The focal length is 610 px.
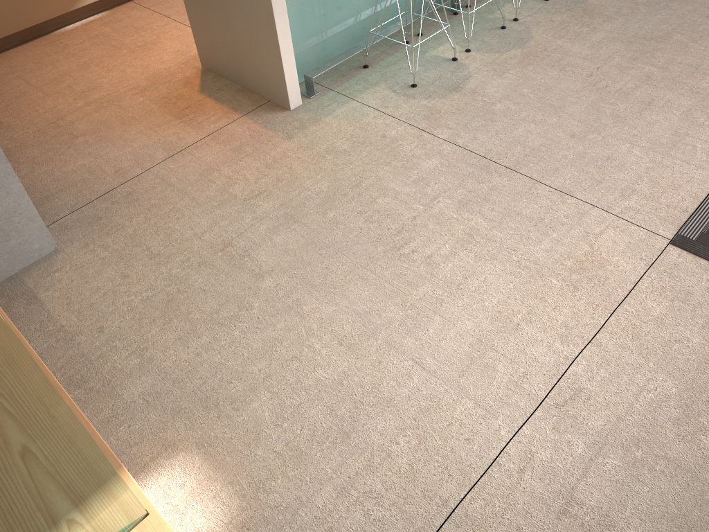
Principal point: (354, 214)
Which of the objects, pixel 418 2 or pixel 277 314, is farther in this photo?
pixel 418 2

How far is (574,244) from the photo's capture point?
2288 millimetres

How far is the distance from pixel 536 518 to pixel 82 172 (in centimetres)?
241

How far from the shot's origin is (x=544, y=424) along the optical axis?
69.7 inches

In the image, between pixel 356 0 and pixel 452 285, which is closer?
pixel 452 285

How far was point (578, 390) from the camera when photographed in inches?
72.6

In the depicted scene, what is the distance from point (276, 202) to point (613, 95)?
5.70 feet

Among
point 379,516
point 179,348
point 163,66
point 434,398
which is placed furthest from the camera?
point 163,66

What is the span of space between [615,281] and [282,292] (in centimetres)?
118

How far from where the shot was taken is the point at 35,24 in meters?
4.01

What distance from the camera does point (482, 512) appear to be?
5.27 ft

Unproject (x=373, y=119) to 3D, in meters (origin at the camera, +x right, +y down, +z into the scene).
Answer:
(0.09, -0.47, 3.03)

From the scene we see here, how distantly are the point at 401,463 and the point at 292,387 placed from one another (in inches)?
16.5

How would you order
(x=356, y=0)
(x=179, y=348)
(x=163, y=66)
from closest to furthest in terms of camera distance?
(x=179, y=348) → (x=356, y=0) → (x=163, y=66)

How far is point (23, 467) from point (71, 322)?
44.6 inches

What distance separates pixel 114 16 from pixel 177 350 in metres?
3.03

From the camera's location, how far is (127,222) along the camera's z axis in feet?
8.53

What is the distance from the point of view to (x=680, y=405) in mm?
1781

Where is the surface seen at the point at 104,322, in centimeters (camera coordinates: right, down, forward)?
(-90, 39, 220)

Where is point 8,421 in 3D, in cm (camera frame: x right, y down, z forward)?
(-61, 37, 109)

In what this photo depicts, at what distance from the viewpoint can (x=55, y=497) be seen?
1.25 m

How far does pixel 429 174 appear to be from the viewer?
2667mm

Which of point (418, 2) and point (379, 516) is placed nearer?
point (379, 516)
